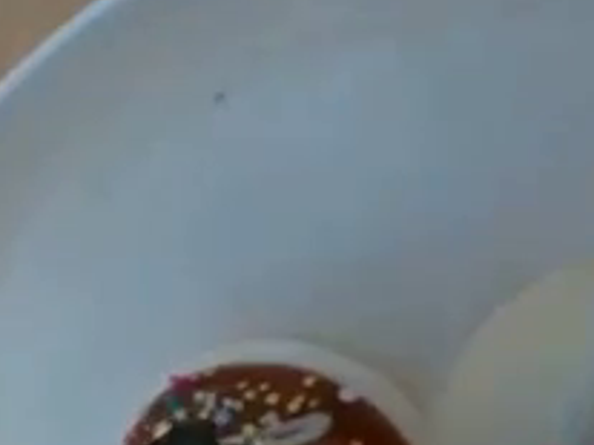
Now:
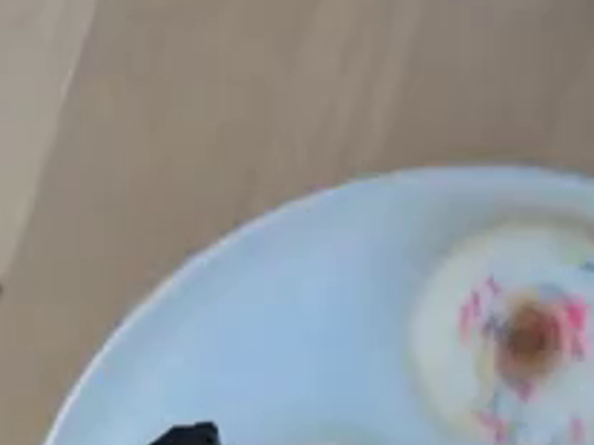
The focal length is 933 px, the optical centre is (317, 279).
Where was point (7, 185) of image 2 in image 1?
out of view
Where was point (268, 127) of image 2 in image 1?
out of view
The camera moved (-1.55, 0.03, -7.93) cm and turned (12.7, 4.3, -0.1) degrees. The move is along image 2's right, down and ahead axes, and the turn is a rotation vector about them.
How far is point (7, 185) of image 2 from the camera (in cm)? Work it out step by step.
In image 1: out of view, so can't triangulate
Depth ≈ 21.7 cm
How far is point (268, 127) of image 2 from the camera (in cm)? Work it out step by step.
In image 1: out of view, so can't triangulate
Depth ≈ 21.2 cm
